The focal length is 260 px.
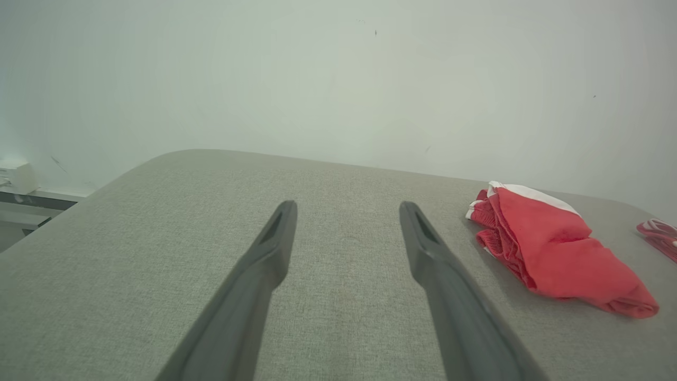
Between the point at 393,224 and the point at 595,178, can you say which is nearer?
the point at 393,224

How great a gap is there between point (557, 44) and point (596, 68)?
12.8 centimetres

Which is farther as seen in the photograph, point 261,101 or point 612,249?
point 261,101

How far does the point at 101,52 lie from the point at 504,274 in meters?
0.914

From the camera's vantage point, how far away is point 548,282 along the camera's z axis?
22.5 centimetres

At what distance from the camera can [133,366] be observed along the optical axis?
0.170 meters

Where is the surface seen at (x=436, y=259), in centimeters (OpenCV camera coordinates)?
(3.0, 1.8, 7.8)

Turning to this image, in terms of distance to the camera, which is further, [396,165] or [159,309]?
[396,165]

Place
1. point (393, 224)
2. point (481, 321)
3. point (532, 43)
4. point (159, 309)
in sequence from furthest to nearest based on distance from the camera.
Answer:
1. point (532, 43)
2. point (393, 224)
3. point (159, 309)
4. point (481, 321)

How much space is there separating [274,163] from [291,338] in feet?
1.052

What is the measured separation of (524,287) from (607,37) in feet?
2.301

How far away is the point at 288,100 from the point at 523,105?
0.587 m

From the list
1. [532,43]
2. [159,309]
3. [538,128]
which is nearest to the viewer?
[159,309]

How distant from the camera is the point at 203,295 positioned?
8.60 inches

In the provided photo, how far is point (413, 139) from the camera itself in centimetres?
66.9

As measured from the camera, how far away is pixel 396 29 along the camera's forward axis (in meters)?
0.553

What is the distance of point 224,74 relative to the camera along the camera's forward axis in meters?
0.597

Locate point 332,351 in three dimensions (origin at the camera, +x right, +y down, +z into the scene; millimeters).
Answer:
(-5, 116, 195)

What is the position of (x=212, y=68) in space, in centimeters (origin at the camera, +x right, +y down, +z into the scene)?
(-29.8, -31.6, 59.1)

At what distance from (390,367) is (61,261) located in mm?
317

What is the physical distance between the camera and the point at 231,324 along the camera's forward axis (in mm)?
61

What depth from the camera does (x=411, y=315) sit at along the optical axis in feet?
0.739

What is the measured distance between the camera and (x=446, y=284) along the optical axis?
0.237 ft
